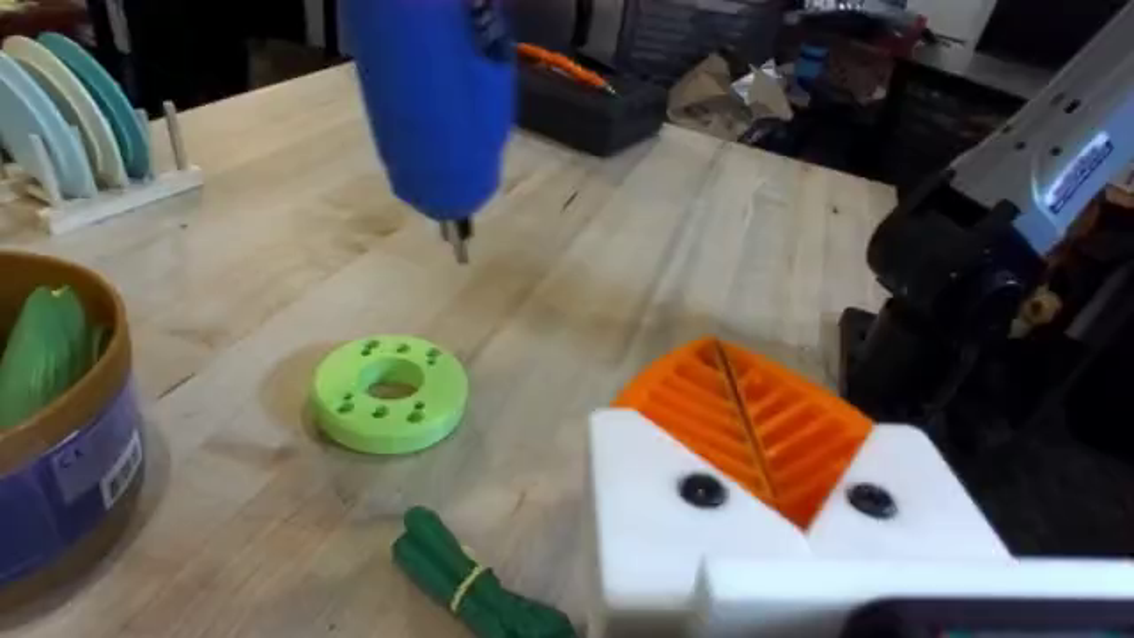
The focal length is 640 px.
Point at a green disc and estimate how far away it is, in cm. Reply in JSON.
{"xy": [392, 381], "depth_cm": 40.8}
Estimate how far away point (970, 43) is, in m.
2.104
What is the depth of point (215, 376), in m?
0.394
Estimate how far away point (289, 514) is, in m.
0.324
